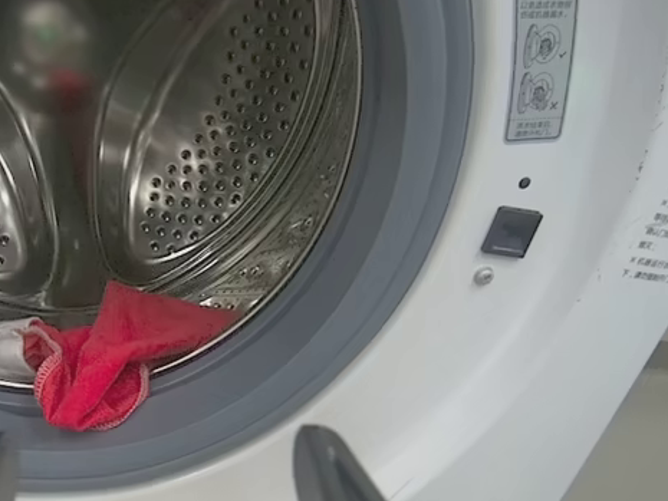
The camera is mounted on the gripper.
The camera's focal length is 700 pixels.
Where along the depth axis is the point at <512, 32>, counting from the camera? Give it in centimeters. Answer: 32.0 cm
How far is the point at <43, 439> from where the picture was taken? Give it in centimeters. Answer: 33.3 cm
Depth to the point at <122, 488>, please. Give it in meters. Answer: 0.345 m
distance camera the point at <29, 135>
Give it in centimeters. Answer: 60.6 cm
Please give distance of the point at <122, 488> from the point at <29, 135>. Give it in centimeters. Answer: 38.4 cm
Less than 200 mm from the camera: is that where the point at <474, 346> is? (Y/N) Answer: N
